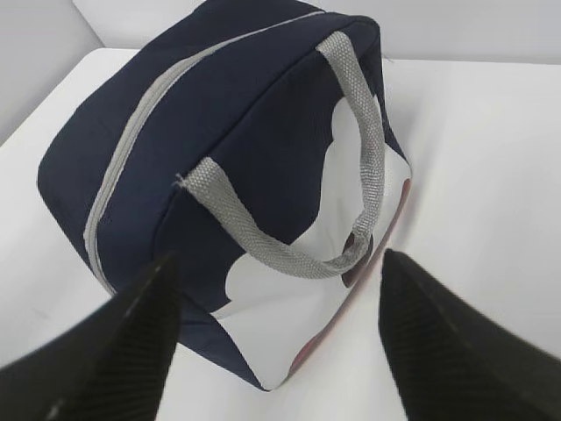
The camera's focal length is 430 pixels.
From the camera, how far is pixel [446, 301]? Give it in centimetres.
9.1cm
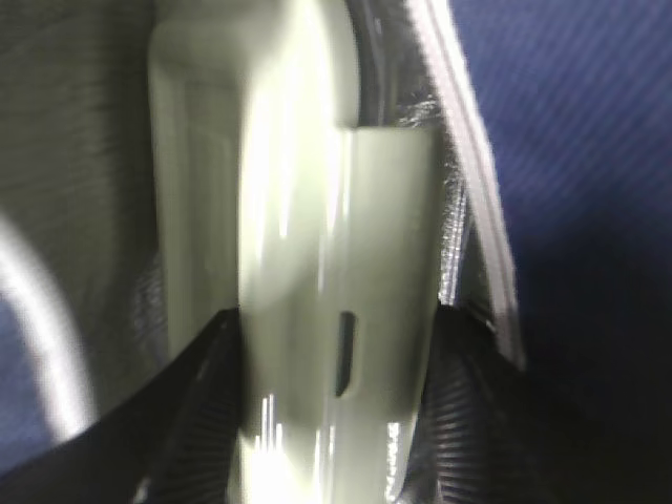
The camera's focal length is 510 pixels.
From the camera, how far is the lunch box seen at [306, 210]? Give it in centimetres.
8.7cm
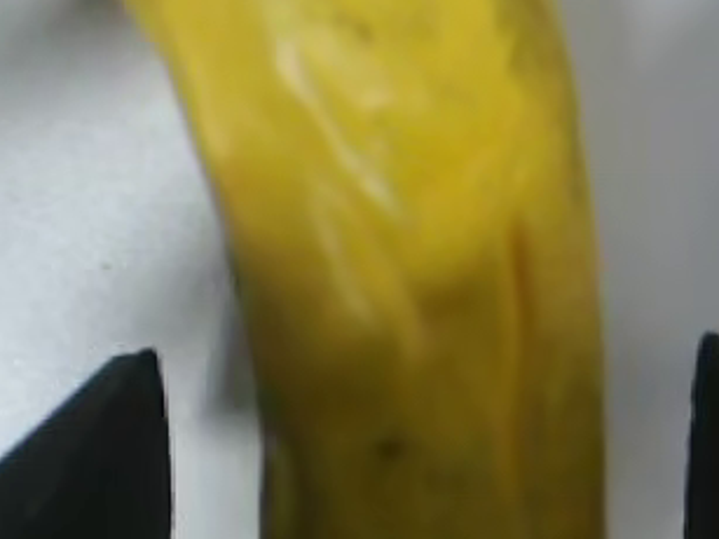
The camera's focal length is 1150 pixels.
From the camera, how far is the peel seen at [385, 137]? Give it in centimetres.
9.0cm
